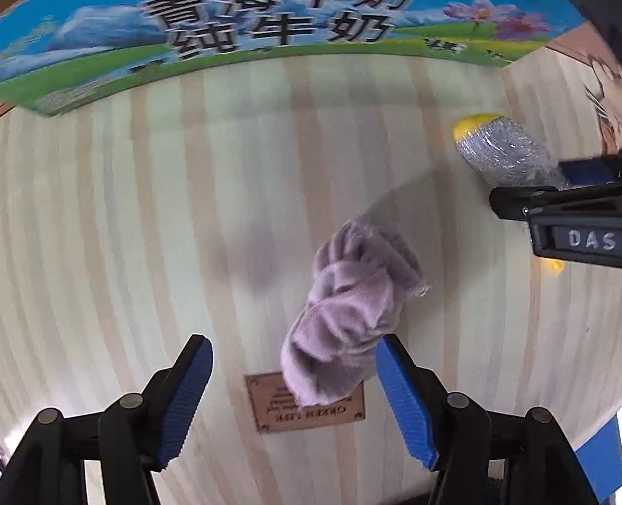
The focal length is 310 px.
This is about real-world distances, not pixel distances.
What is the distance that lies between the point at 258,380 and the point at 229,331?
3.6 centimetres

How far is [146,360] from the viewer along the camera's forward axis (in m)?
0.166

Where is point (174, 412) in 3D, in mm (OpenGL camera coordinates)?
(-37, -44, -71)

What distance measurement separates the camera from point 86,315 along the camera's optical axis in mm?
160

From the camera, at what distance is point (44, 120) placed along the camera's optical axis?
14.1cm

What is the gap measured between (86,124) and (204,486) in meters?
0.276

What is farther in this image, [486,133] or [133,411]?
[486,133]

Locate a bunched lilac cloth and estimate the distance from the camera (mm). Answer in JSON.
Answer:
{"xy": [353, 313], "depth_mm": 149}

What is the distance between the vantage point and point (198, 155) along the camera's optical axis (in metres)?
0.157

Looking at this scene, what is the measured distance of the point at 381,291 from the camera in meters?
0.147

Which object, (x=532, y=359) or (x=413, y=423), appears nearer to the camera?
(x=413, y=423)

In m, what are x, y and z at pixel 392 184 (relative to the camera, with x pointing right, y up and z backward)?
(0.046, 0.039, -0.168)

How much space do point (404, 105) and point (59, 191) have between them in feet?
0.737

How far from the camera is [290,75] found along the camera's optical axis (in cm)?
15.7

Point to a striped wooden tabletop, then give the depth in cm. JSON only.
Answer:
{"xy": [99, 227], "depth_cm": 15.5}

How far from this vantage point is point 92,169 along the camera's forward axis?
151mm

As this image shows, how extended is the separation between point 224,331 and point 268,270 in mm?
44

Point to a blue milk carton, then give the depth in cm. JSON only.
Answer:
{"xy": [270, 10], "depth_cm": 9.6}

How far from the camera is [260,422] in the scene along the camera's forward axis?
177 millimetres

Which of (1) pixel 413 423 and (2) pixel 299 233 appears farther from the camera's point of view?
(2) pixel 299 233
